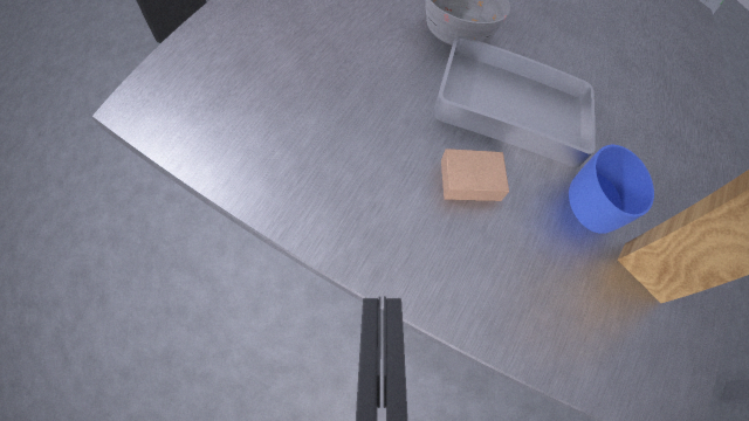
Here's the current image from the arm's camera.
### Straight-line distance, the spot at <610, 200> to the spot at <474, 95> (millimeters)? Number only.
204

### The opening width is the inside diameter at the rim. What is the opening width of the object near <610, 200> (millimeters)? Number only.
78

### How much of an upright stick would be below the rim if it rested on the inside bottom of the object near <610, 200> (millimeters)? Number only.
56

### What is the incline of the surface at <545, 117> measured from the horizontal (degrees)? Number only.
0

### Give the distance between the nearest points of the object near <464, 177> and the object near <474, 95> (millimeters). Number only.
32

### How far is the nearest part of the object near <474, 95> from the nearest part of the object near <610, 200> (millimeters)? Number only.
6

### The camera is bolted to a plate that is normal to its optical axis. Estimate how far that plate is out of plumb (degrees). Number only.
68

